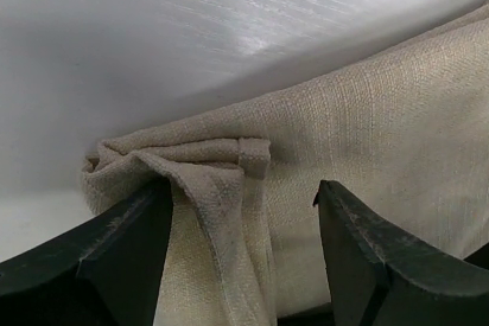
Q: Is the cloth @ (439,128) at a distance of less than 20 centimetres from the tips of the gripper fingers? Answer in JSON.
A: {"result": true}
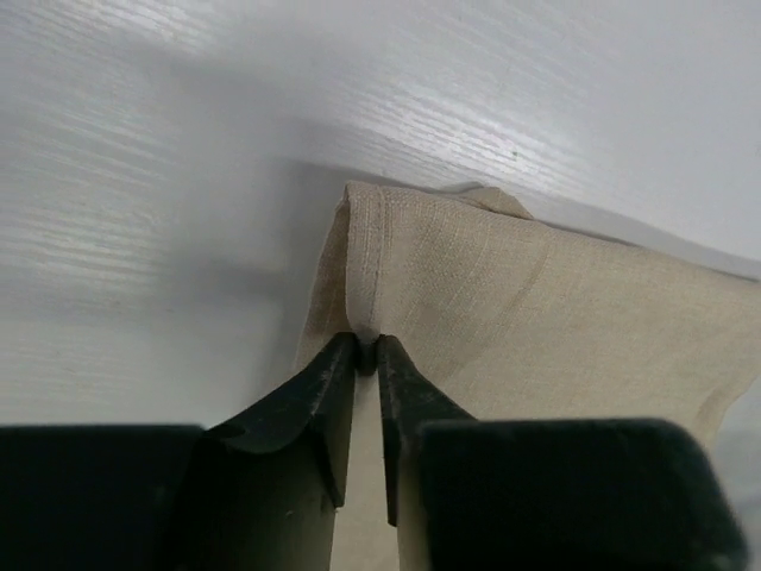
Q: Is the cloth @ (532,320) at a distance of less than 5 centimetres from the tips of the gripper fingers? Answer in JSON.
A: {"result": false}
